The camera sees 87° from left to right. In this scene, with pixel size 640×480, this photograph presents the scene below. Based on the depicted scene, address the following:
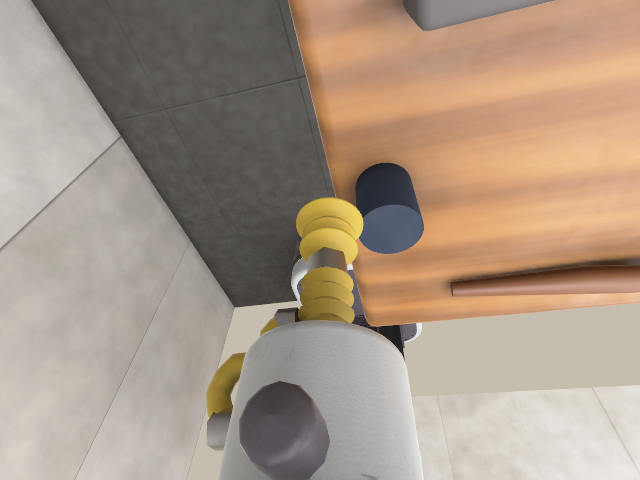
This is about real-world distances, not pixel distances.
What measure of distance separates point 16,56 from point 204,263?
0.953 m

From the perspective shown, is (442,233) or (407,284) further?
(407,284)

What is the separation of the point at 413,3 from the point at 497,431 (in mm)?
2691

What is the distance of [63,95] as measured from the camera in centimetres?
96.0

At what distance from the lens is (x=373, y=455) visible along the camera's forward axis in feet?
0.179

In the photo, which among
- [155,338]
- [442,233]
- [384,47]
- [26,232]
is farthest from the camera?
[155,338]

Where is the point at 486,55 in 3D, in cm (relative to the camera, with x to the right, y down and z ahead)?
(9.4, -10.5, 19.1)

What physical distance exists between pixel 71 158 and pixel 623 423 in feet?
10.232

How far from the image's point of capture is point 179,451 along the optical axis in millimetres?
1228

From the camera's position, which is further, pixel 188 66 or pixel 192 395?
pixel 192 395

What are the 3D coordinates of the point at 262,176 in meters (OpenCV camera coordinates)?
(-0.213, -0.235, 1.245)

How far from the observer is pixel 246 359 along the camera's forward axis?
0.075 m

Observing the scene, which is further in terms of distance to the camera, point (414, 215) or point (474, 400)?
point (474, 400)

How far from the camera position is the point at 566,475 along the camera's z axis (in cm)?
195.5

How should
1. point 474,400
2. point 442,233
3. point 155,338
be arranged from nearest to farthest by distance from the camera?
1. point 442,233
2. point 155,338
3. point 474,400

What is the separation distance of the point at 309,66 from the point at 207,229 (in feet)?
4.344

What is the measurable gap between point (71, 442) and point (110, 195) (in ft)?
2.275

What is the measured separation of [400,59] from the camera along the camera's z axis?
0.637 ft

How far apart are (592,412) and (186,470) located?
2421 millimetres

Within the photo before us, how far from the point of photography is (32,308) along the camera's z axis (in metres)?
0.797

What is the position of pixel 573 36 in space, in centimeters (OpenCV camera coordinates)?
(13.8, -11.1, 18.3)

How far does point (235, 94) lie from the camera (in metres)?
1.047

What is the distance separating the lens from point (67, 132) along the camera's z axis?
95.6 centimetres
